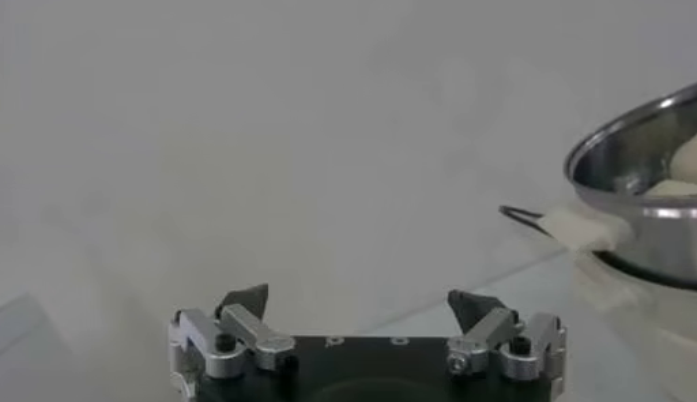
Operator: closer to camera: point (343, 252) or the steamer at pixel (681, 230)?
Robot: The steamer at pixel (681, 230).
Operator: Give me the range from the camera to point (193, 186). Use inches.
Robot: 27.1 inches.
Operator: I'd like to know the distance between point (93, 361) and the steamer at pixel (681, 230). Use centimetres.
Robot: 85.5 centimetres.
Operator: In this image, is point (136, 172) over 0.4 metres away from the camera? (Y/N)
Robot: Y.
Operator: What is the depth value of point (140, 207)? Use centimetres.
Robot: 69.6 centimetres.
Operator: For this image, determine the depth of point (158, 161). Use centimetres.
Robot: 67.6 centimetres.
